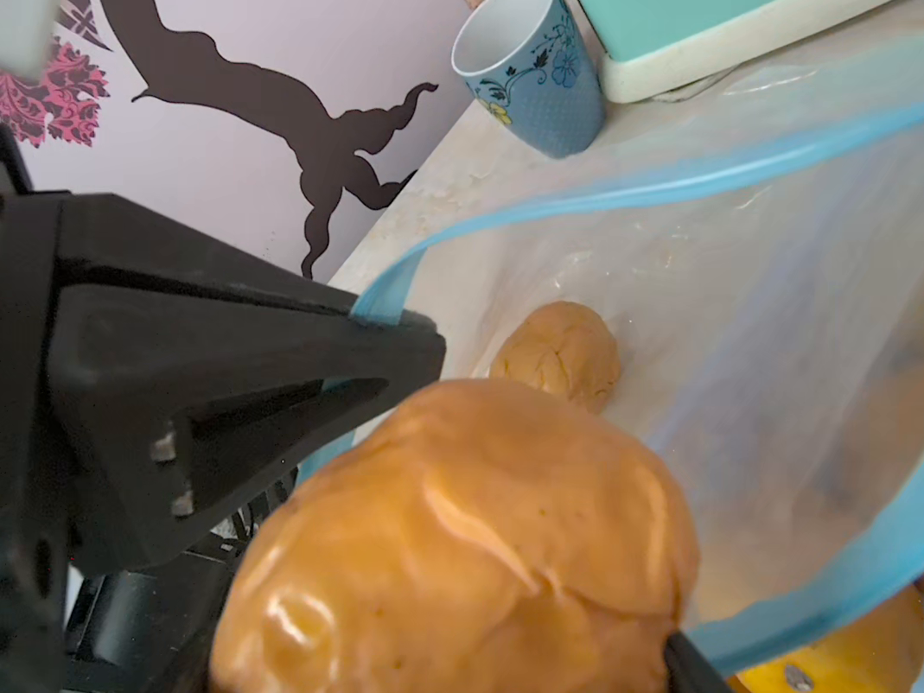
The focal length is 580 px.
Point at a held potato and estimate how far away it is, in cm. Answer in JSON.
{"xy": [451, 597], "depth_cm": 7.3}
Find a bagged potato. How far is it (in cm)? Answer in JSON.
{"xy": [558, 352], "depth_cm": 26.1}
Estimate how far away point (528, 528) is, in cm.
7.6
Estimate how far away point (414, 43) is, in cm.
57.4
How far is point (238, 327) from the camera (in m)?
0.11
